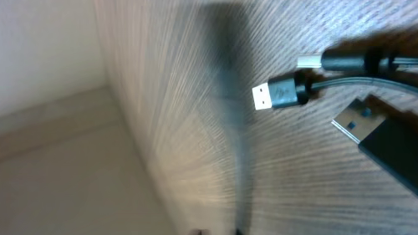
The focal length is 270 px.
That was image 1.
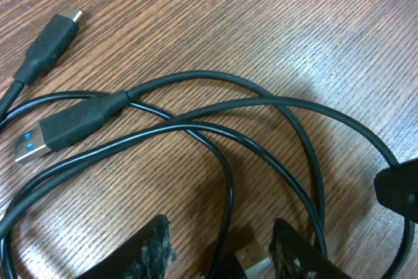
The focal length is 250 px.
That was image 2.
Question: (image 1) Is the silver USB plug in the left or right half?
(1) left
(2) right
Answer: (2) right

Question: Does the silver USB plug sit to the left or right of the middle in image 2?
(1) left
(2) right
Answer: (1) left

